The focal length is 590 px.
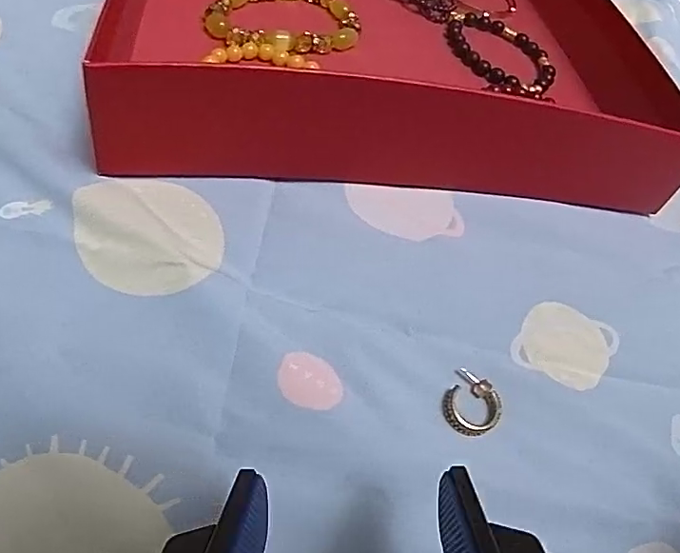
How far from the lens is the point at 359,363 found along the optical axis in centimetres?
17.2

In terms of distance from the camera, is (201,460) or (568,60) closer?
(201,460)

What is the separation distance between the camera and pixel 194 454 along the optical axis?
146 millimetres

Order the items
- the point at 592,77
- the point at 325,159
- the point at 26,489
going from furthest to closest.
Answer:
the point at 592,77, the point at 325,159, the point at 26,489

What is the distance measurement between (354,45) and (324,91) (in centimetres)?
10.5

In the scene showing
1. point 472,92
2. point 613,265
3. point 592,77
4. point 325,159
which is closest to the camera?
point 472,92

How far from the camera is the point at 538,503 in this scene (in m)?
0.157

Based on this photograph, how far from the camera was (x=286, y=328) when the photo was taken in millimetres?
173

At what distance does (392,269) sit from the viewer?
0.194 meters

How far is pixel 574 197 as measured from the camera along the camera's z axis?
0.749ft

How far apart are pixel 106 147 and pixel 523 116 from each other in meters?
0.140

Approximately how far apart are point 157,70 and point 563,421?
0.164 meters

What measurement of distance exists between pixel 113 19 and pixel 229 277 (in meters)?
0.105

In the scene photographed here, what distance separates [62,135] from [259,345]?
11.3cm

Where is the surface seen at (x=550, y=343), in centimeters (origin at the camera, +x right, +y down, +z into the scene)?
(7.2, 2.2, 19.0)

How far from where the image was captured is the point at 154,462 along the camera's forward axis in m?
0.142

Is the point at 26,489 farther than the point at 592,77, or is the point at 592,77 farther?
the point at 592,77

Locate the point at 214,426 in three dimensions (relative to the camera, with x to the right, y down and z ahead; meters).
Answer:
(-0.034, 0.040, 0.152)

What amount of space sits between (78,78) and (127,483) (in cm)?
16.8

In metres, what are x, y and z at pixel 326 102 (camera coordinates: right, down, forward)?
(-0.004, -0.054, 0.177)

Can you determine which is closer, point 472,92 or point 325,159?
point 472,92

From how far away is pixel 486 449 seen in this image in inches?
6.45

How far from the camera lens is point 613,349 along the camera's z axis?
0.195 meters
